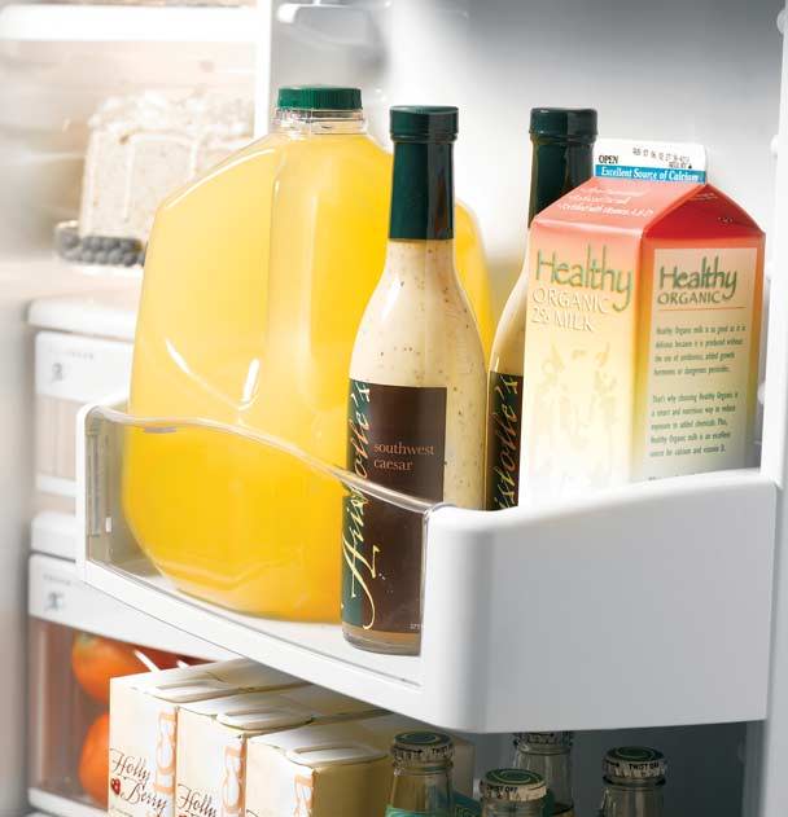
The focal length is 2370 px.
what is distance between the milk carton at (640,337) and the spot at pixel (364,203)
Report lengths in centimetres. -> 18.5 cm
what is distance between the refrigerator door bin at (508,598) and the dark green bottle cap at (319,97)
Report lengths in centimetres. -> 28.9 cm
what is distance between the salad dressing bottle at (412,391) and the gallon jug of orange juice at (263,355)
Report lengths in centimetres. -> 11.7 cm
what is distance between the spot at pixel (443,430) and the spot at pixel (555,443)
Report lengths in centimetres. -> 5.1 cm
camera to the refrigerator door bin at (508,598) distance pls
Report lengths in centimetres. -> 100.9 cm
